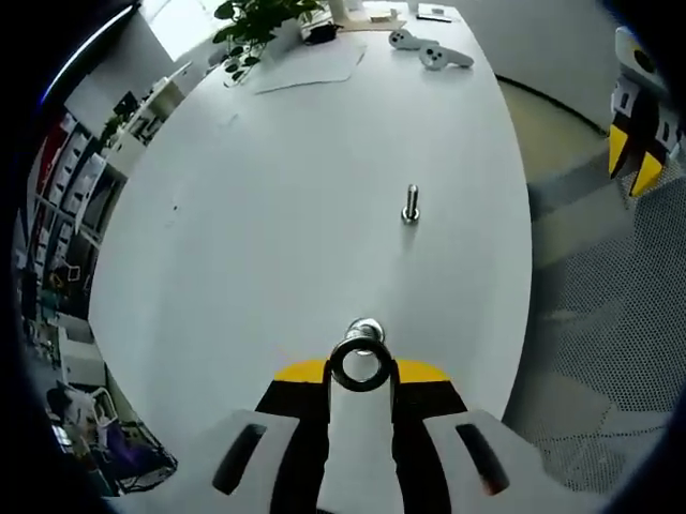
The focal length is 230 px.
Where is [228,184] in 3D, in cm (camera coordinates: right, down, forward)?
(-21.6, -12.8, 32.7)

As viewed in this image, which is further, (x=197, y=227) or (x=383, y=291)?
(x=197, y=227)

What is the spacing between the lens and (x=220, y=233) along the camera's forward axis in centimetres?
29.9

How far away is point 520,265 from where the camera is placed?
0.717ft

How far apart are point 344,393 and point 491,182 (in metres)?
0.316

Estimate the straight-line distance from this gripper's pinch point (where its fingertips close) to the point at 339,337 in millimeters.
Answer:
113

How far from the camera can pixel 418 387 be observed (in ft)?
0.251

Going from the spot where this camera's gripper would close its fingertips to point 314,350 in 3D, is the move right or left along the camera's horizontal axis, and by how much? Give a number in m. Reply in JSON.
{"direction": "left", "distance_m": 0.043}

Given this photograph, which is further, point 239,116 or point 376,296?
point 239,116

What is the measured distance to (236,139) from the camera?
0.367 metres

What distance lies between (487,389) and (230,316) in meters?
0.323

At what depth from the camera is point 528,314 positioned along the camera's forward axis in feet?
0.684

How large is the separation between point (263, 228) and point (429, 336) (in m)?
0.245

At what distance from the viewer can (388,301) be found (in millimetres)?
234

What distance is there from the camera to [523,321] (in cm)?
20.0

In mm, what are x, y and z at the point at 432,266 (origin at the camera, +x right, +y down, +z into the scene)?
(83, 7, 237)

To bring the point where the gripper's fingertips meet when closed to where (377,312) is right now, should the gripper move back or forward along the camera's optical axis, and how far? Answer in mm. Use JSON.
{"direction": "forward", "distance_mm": 108}

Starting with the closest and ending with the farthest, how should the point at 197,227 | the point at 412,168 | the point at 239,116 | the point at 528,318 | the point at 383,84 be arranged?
the point at 528,318
the point at 412,168
the point at 197,227
the point at 383,84
the point at 239,116

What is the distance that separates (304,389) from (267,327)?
0.191m

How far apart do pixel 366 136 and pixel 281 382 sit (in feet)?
1.075

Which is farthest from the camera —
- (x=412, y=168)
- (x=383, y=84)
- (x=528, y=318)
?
(x=383, y=84)

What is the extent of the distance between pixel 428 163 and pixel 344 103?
205 millimetres

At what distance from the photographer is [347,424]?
202 millimetres

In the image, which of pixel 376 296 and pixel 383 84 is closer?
pixel 376 296

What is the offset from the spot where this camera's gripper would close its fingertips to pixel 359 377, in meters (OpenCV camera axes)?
(0.006, 0.073, 0.092)

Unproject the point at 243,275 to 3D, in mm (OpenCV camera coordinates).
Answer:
(-147, 21, 271)

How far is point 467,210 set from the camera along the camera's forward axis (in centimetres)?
24.7
